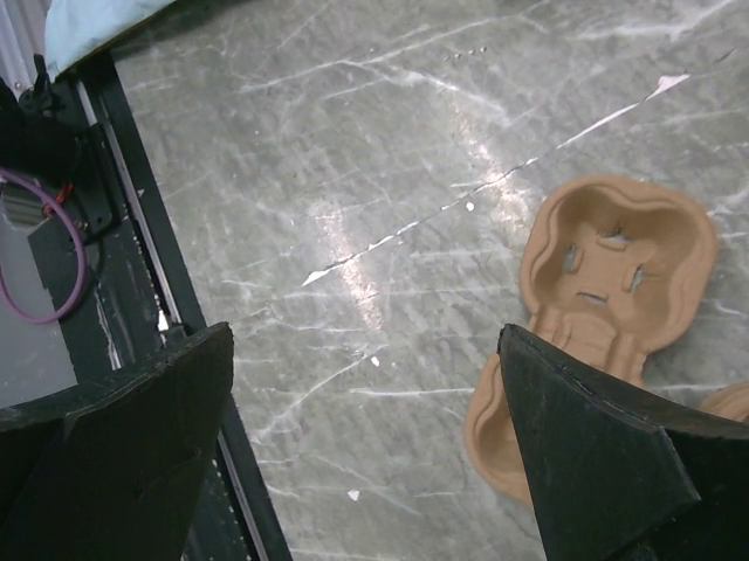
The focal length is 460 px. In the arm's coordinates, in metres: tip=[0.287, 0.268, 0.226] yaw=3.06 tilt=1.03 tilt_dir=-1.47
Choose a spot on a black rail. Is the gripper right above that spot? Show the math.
Black rail: at (118, 350)
Where the gripper would land: (460, 337)
Error right in the picture ≈ -0.327 m
Error up in the picture ≈ -0.014 m
Picture right, in the arm's axes = (cos(yaw), sin(yaw)) = (cos(3.06), sin(3.06)) = (-0.997, 0.082)
Picture up, in the arm's axes = (-sin(yaw), cos(yaw)) = (-0.082, -0.997)
Move = error right · picture right + error up · picture up = -0.327 · (-0.997, 0.082) + (-0.014) · (-0.082, -0.997) = (0.327, -0.013) m
New position = tip + move = (0.287, 0.268) + (0.327, -0.013) = (0.614, 0.255) m
Distance to move = √(0.327² + (-0.013)²) = 0.327 m
Lined up (within 0.02 m)? 0.327 ≥ 0.02, so no
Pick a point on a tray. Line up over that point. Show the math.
Tray: at (609, 269)
Where the gripper would land: (460, 337)
Error right in the picture ≈ 0.107 m
Error up in the picture ≈ 0.047 m
Picture right, in the arm's axes = (cos(yaw), sin(yaw)) = (cos(3.06), sin(3.06)) = (-0.997, 0.082)
Picture up, in the arm's axes = (-sin(yaw), cos(yaw)) = (-0.082, -0.997)
Move = error right · picture right + error up · picture up = 0.107 · (-0.997, 0.082) + 0.047 · (-0.082, -0.997) = (-0.111, -0.038) m
New position = tip + move = (0.287, 0.268) + (-0.111, -0.038) = (0.176, 0.230) m
Distance to move = √((-0.111)² + (-0.038)²) = 0.117 m
Lined up before the move (within 0.02 m)? 0.117 ≥ 0.02, so no
